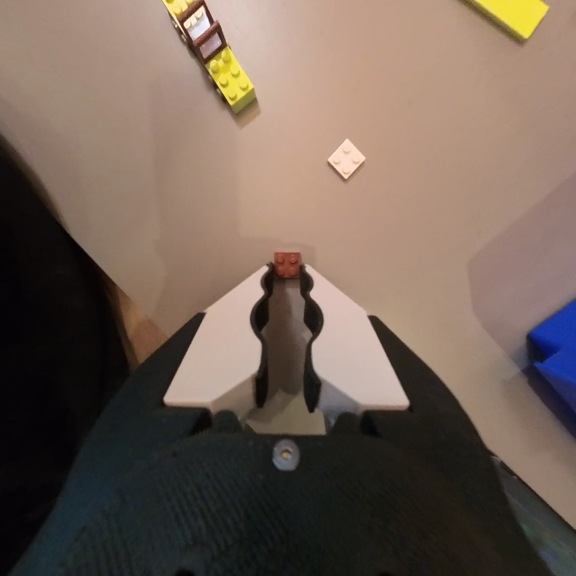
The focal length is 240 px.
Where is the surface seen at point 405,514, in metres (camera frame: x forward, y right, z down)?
(0.042, 0.021, 0.040)

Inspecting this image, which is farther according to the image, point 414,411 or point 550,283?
point 550,283

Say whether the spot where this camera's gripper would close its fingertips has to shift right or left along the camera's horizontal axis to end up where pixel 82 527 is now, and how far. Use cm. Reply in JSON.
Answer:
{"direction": "left", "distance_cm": 3.5}

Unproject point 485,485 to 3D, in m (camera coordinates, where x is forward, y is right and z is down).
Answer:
(0.049, 0.040, 0.040)

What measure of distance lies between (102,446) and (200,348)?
1.27 inches

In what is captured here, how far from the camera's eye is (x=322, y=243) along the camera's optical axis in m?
0.157

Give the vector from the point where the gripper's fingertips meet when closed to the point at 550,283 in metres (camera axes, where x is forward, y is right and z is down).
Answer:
(0.003, 0.169, 0.012)

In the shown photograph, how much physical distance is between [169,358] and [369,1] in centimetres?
20.4

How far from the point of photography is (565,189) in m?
0.145

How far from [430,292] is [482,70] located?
128mm

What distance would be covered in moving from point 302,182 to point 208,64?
3.10 inches

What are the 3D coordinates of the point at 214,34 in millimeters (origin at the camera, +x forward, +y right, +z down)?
(121, -37, -127)

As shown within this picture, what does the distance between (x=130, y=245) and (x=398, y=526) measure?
187 mm

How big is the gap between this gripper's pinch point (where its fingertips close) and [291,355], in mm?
66

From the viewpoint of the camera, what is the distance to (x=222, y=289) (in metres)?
0.166

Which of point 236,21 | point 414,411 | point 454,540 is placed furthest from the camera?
point 236,21

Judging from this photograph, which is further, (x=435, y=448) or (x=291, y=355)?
(x=291, y=355)

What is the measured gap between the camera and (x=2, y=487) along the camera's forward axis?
14.3 centimetres

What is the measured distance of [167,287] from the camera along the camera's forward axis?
16.7 centimetres

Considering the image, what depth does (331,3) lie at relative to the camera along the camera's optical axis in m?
0.133

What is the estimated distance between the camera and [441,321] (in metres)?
0.164

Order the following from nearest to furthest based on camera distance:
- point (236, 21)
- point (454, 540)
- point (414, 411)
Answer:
1. point (454, 540)
2. point (414, 411)
3. point (236, 21)

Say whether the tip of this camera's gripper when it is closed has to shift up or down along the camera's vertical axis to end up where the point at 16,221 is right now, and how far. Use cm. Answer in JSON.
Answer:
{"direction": "up", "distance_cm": 2.6}

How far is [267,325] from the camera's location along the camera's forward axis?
0.555 ft

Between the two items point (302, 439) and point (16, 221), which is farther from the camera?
point (16, 221)

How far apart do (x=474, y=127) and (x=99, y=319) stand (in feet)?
0.908

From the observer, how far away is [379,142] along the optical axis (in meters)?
0.145
